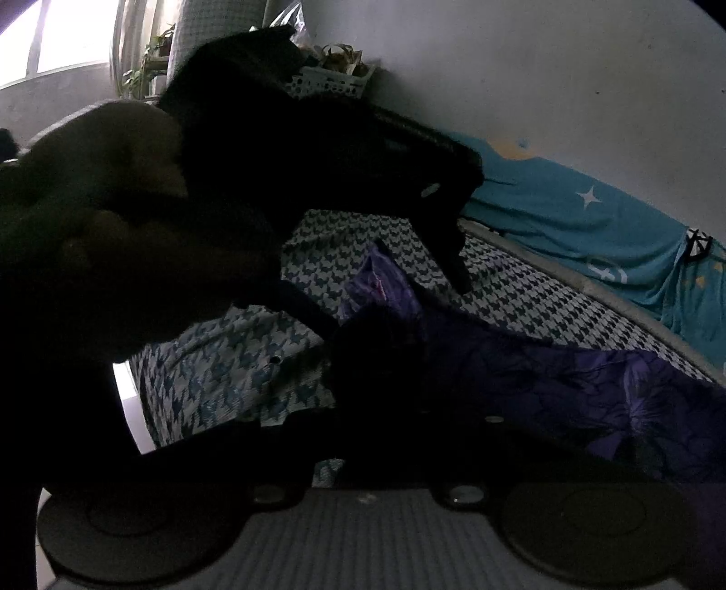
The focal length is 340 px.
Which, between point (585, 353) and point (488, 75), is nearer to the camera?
point (585, 353)

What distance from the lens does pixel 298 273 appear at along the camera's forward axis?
35.1 cm

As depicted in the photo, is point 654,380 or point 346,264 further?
point 346,264

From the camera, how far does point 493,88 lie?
57.0 cm

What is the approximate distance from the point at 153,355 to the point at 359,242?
298 mm

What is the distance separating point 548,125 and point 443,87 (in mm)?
280

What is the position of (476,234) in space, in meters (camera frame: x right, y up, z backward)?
(0.184, 0.140, -0.543)

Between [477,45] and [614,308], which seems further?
[477,45]

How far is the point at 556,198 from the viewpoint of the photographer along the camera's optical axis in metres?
0.47

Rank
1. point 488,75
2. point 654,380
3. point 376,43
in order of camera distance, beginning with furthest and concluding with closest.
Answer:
point 376,43 > point 488,75 > point 654,380

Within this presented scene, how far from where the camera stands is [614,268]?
414 mm

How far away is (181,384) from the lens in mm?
211

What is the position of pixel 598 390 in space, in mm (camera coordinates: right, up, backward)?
(193, -61, -231)

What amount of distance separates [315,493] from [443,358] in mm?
215

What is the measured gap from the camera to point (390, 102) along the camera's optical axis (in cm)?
78.2

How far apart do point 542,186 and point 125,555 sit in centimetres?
62.6

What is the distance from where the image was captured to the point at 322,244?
415 mm

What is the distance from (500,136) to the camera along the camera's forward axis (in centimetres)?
59.8

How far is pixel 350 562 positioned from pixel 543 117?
727 mm

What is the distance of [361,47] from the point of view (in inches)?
31.24

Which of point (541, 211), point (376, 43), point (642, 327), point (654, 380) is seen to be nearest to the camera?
point (654, 380)

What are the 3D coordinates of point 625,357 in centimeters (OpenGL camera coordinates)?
(22.8, -3.5, -23.5)

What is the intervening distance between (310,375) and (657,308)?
487 mm
